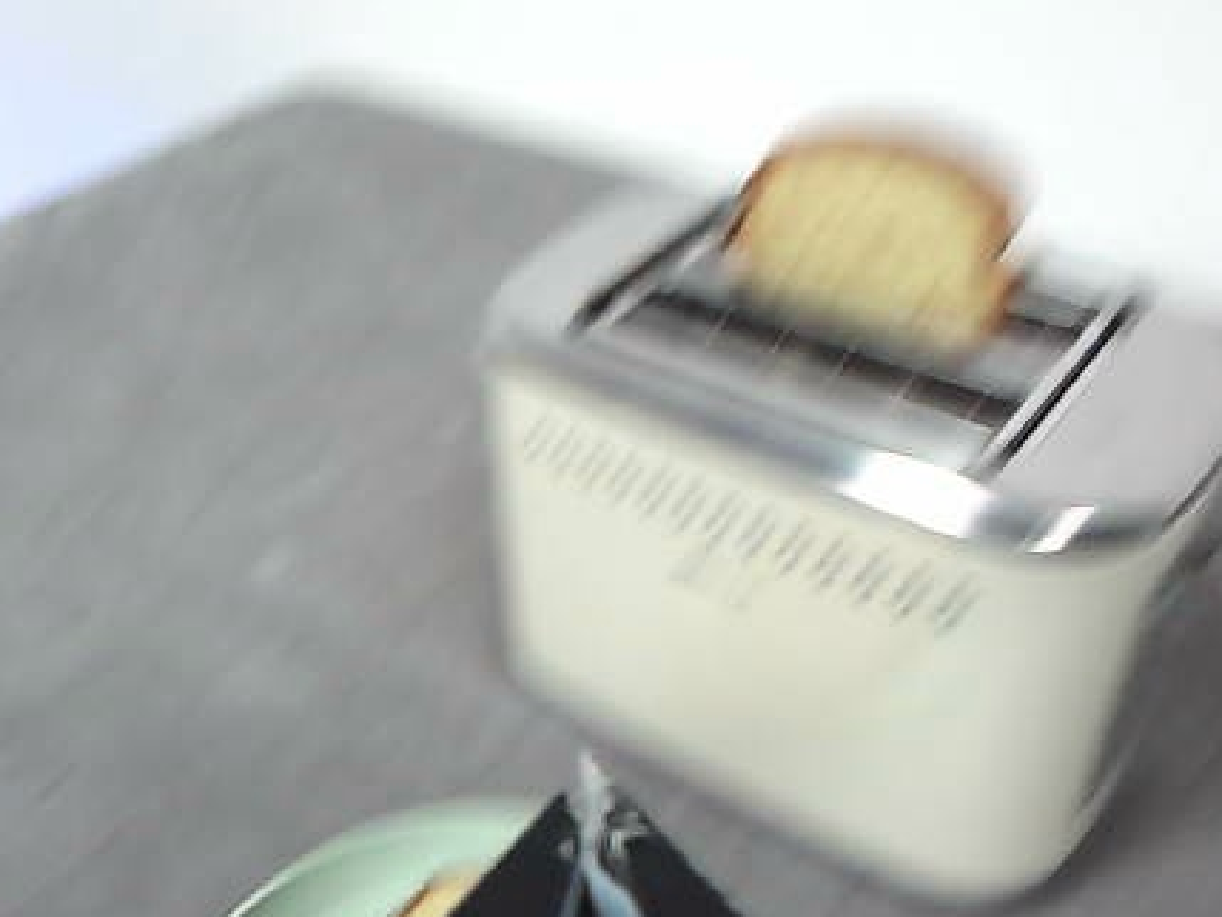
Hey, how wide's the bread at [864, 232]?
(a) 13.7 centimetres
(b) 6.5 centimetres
b

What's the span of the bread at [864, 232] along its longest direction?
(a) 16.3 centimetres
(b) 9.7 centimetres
b

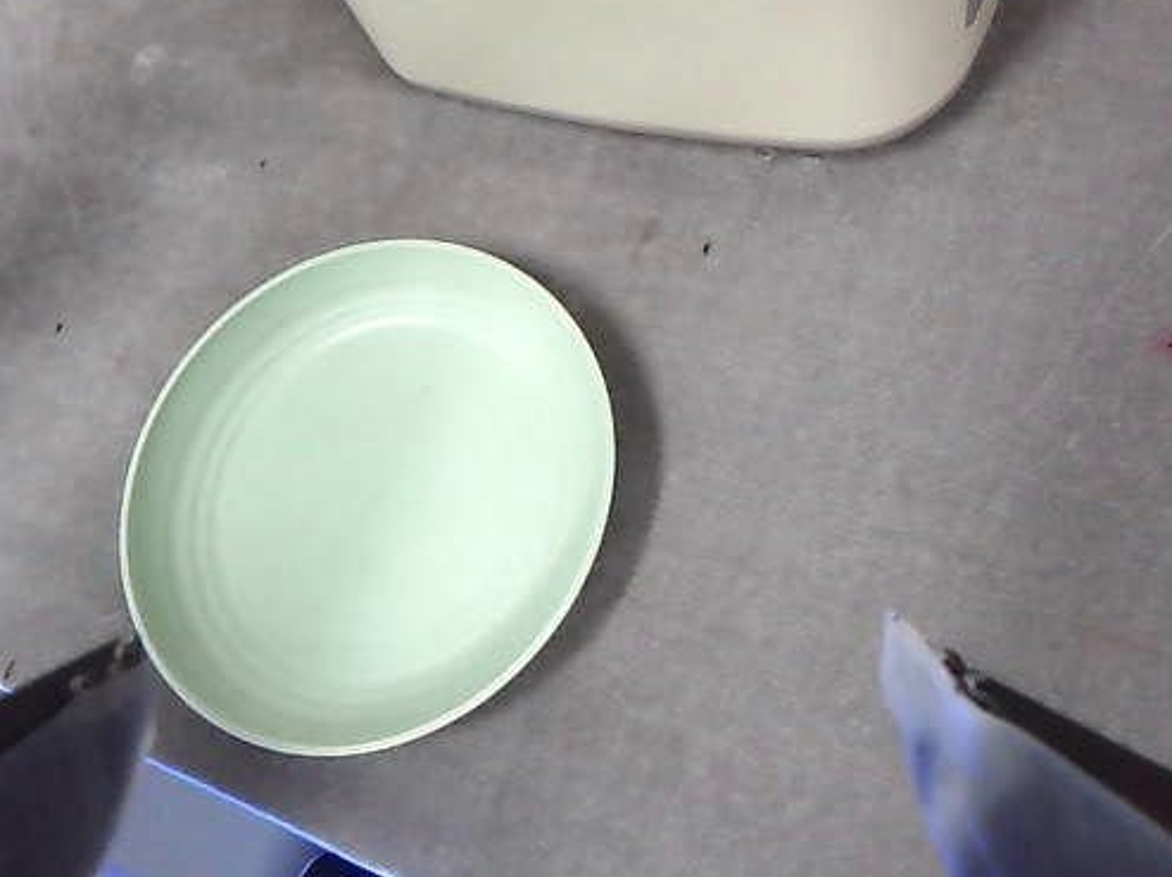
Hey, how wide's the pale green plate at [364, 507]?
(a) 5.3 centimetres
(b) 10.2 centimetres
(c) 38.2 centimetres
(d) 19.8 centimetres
d

